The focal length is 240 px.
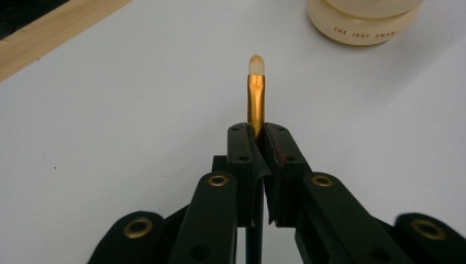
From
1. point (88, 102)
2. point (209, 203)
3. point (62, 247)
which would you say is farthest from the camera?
point (88, 102)

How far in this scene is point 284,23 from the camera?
0.256 metres

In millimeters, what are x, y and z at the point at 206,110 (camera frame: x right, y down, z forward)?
(-25, -20, 223)

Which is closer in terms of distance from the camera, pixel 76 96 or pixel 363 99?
pixel 363 99

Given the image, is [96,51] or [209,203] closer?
[209,203]

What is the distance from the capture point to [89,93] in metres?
0.242

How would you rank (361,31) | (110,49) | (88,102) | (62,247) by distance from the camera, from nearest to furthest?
(62,247) < (361,31) < (88,102) < (110,49)

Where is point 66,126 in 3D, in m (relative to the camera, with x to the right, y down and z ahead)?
(-0.161, -0.006, 0.229)

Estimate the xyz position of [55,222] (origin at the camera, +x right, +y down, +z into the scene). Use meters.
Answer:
(-0.146, 0.074, 0.194)

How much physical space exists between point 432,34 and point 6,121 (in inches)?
17.05

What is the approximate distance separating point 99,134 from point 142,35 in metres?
0.122

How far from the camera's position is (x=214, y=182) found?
7.3 cm

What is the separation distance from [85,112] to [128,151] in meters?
0.065

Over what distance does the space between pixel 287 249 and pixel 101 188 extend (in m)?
0.159

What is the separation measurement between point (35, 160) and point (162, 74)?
0.142 metres

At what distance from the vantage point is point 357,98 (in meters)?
0.215

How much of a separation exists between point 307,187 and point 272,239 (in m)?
0.124

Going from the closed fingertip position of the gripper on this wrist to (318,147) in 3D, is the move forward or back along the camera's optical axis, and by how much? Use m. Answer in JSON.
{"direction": "forward", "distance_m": 0.087}

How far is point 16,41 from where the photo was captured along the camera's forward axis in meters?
0.310

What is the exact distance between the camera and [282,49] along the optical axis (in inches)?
9.57

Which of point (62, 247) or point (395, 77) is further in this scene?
point (395, 77)

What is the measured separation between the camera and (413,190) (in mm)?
182

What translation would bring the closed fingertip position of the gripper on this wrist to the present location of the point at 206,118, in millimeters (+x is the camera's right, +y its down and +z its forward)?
(-35, -20, 107)

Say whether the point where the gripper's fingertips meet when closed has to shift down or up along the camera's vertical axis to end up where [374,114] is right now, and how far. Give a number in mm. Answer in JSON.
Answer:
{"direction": "up", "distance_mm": 23}

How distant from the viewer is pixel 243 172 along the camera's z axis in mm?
78

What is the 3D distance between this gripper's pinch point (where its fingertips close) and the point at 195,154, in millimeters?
104

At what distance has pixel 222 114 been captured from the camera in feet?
0.722
